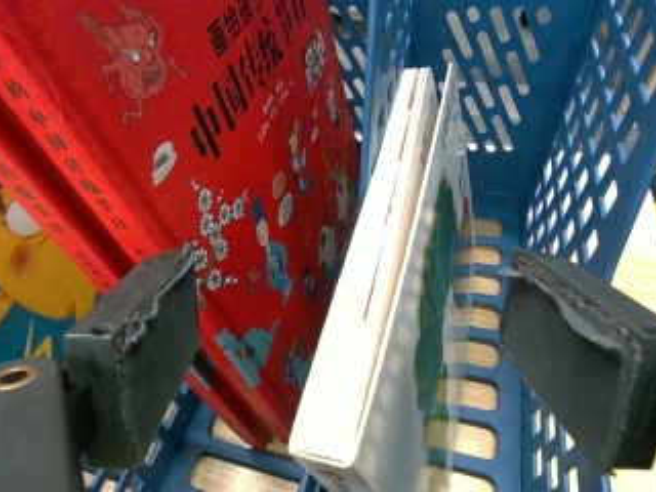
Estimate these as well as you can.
So is the thin white book @ [392, 308] further from the camera than 0.06m, would you say?
=> Yes.
How far back from the lens is point [203, 429], in m?
=> Approx. 0.225m.
What is the depth value of point [624, 242], in m?
=> Approx. 0.140m.
is point [345, 298] closer than 0.05m to the camera
=> No.
Tell me the distance from the viewpoint to point [11, 234]. Measure in m.
=> Approx. 0.161m.
Can you tell how far point [353, 107] is from the camera, in m?
=> Approx. 0.278m.
